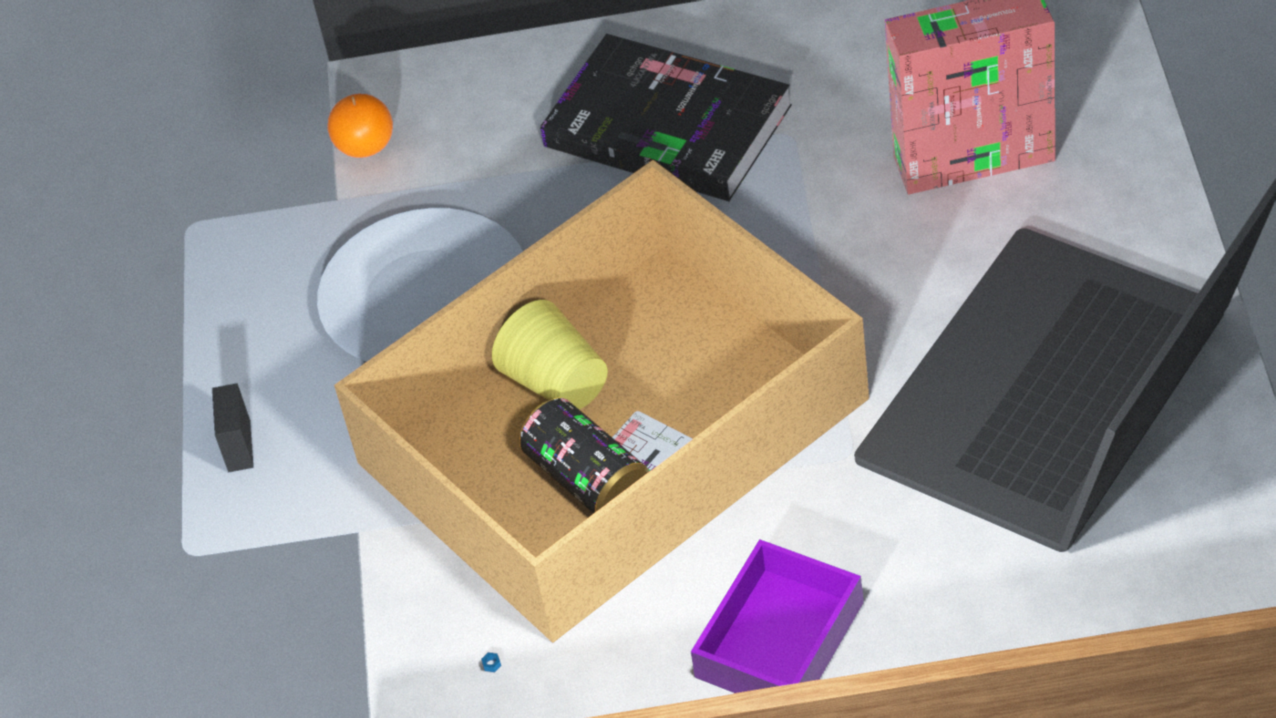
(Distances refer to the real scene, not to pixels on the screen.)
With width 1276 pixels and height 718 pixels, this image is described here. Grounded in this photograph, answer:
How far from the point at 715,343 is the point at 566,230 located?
0.187 meters

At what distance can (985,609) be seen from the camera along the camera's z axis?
2.603 metres

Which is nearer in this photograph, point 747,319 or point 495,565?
point 495,565

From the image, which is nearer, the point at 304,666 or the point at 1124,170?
the point at 1124,170

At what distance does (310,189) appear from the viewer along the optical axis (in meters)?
4.319

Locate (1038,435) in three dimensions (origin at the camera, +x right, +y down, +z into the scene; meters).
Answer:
(0.377, 0.072, 2.708)

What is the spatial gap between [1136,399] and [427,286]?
796 mm

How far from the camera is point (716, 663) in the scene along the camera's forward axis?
2.551 metres

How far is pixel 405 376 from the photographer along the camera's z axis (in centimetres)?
276.0

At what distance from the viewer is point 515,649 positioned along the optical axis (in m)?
2.634

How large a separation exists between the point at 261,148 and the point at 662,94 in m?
1.482

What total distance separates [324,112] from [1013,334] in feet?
6.140

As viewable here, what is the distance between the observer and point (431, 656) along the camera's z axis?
2639 mm

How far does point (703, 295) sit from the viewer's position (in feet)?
9.453

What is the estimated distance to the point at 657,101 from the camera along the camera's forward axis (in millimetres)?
3027

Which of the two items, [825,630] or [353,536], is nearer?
[825,630]

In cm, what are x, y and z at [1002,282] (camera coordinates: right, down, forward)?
(35.9, -7.6, 283.7)

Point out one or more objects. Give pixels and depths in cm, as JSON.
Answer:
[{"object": "nut", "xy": [488, 658], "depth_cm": 262.5}, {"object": "plate", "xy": [406, 274], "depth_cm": 294.4}]
